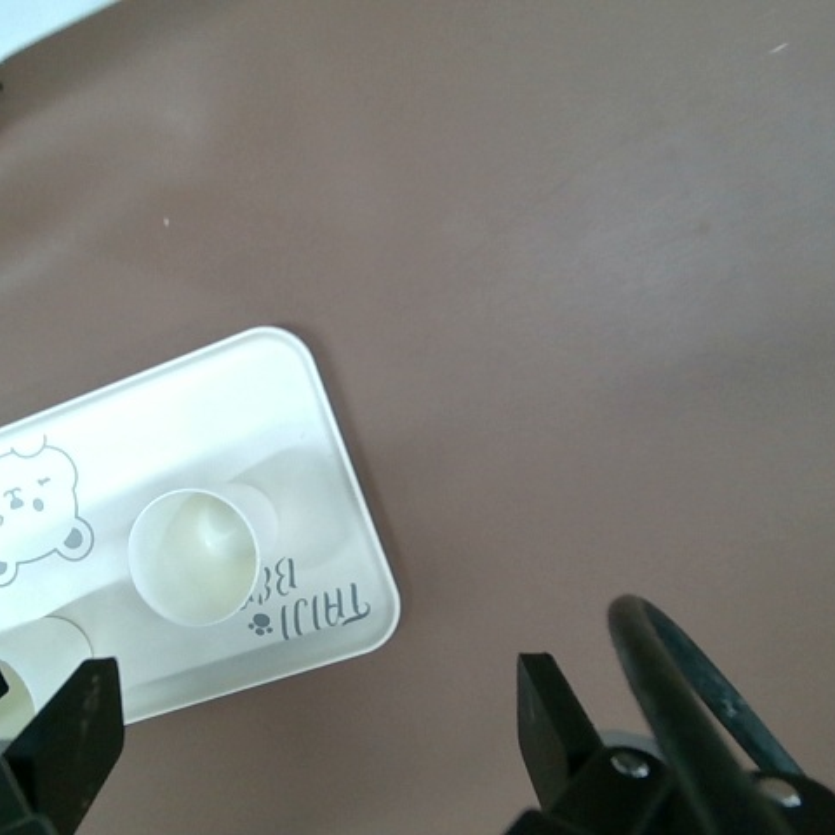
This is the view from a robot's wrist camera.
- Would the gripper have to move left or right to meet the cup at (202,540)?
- Left.
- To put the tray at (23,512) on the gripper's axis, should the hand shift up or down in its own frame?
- Down.
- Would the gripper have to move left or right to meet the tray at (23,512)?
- Left.
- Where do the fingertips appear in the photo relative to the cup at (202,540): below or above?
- Below.
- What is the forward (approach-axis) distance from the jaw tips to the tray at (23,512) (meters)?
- 0.305m.
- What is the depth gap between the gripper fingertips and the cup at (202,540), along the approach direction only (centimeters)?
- 28.6cm.
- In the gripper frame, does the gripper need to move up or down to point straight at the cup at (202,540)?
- Down.
